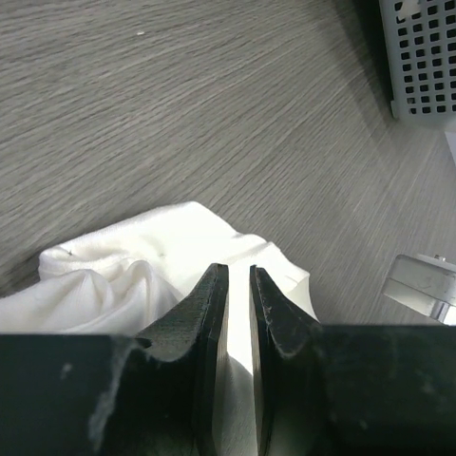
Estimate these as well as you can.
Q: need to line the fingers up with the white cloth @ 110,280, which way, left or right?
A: Easy: left.
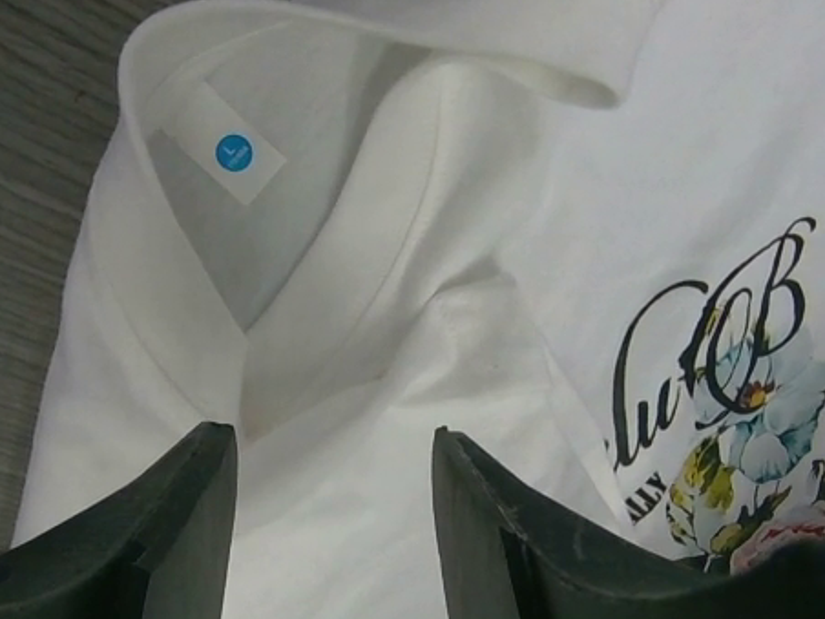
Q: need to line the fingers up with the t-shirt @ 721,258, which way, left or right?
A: Easy: right.
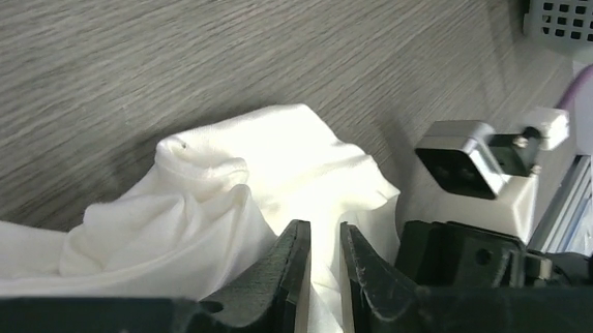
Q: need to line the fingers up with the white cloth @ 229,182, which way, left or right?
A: Easy: left.
